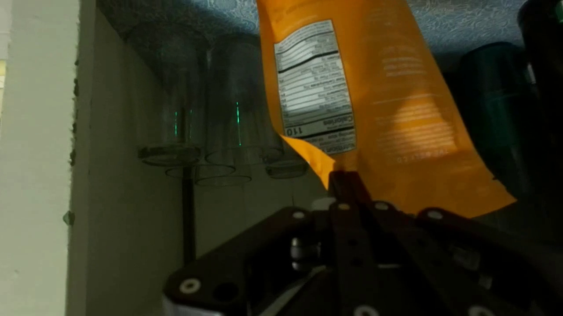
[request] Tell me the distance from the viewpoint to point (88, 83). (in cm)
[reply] Estimated at 22.2 cm.
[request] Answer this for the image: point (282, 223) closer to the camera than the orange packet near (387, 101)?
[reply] yes
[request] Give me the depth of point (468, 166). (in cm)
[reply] Estimated at 17.4 cm.
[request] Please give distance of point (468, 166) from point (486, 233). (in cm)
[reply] My estimate is 7.6 cm.
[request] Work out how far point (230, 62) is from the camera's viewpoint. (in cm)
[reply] It's 35.5 cm away.
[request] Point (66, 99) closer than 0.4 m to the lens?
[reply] yes
